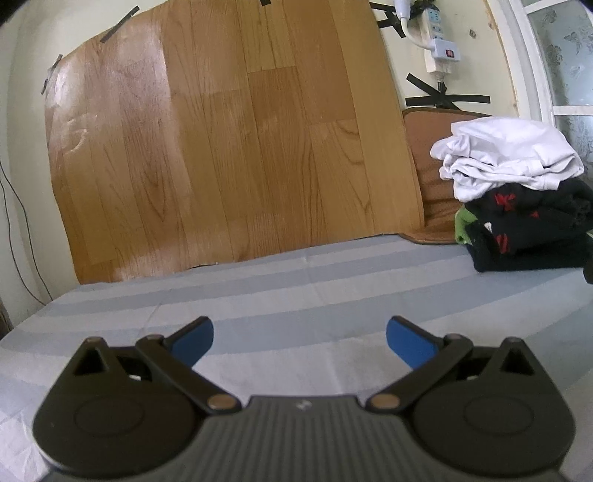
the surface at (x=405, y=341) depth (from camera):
113 millimetres
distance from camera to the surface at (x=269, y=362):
211 millimetres
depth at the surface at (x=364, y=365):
190 millimetres
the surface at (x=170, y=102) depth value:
412 millimetres
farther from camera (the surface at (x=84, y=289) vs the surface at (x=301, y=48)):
the surface at (x=84, y=289)
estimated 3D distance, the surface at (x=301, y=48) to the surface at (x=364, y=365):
507 millimetres
